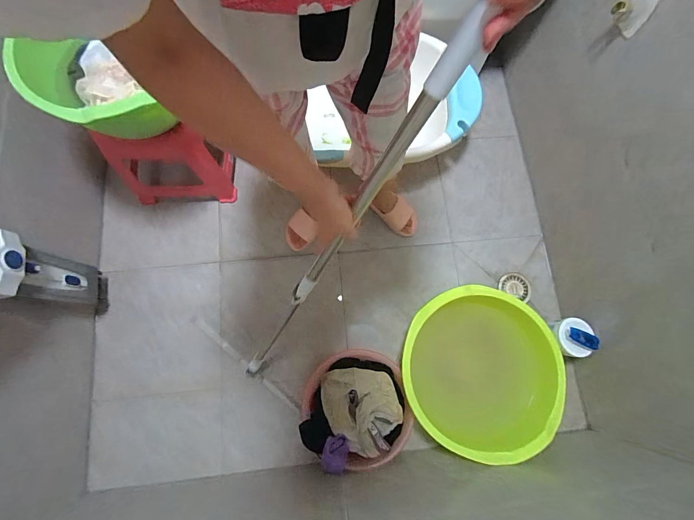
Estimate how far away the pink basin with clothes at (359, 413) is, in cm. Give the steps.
Opposite edges: (356, 349), (356, 471)
Real size ≈ 36.1 cm
Size in pixels = 471 − 349 = 122 px
Focal length ≈ 330 px
Depth = focal length × real size ÷ size in pixels = 330 × 36.1 ÷ 122 = 97.6 cm
